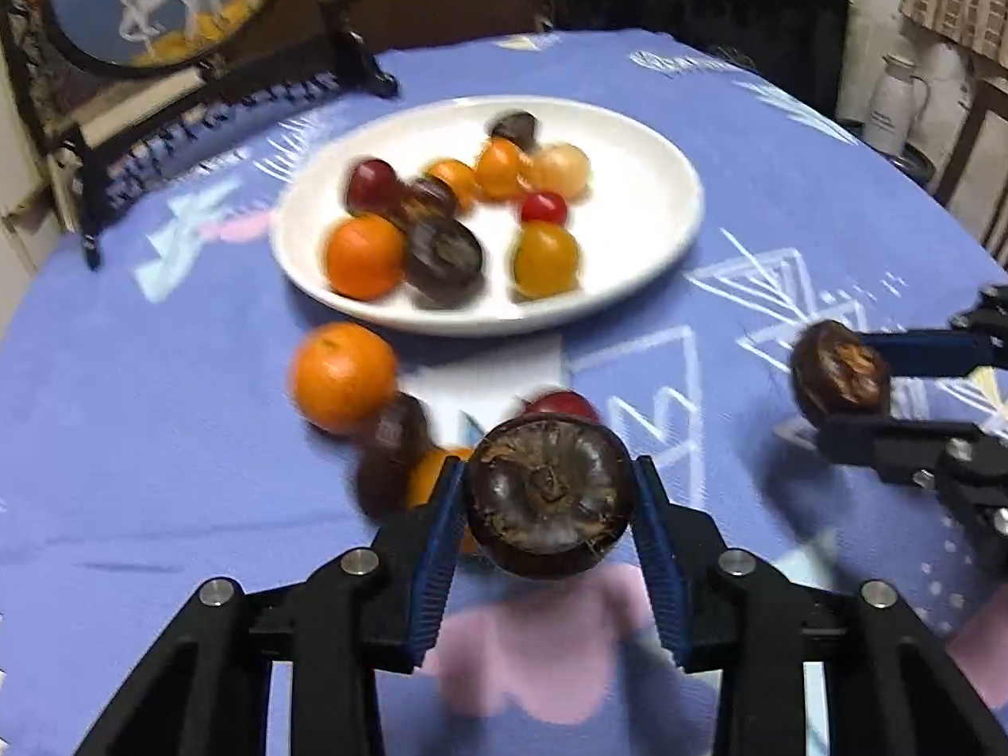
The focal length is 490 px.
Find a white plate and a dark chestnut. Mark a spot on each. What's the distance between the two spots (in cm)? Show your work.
White plate: at (639, 216), depth ≈ 28.5 cm
Dark chestnut: at (444, 256), depth ≈ 22.2 cm
Offset across the image ≈ 11.0 cm
Depth offset = 28.5 - 22.2 = 6.3 cm
Total distance = √(offset across the image² + depth offset²) = √(11.0² + 6.3²) = 12.7 cm
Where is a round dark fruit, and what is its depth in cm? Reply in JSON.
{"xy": [551, 485], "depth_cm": 10.6}
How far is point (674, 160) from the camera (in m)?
0.290
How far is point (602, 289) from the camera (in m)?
0.203
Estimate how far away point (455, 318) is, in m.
0.193
